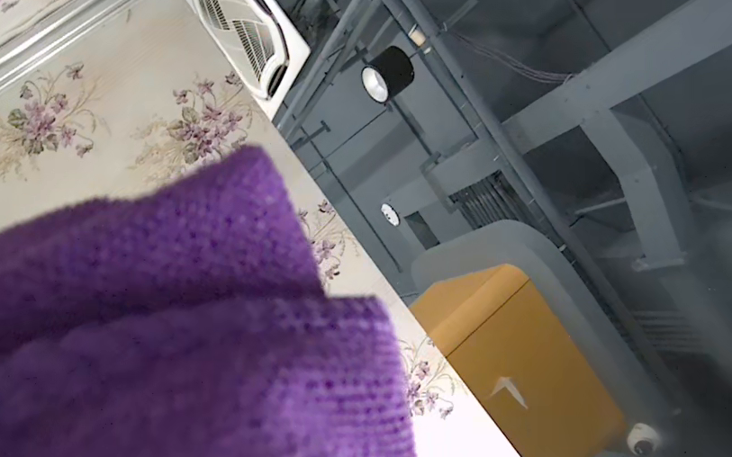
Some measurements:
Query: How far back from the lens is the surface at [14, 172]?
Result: 72.2 centimeters.
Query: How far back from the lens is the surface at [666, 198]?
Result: 246.4 centimeters.
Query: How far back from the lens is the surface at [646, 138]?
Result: 247.2 centimeters.
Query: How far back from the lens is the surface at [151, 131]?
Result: 79.8 centimeters.
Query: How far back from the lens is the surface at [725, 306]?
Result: 252.5 centimeters.
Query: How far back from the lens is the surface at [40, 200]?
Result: 72.9 centimeters.
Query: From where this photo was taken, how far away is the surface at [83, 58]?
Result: 77.8 centimeters.
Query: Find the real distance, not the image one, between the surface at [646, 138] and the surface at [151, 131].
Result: 211.6 centimeters.
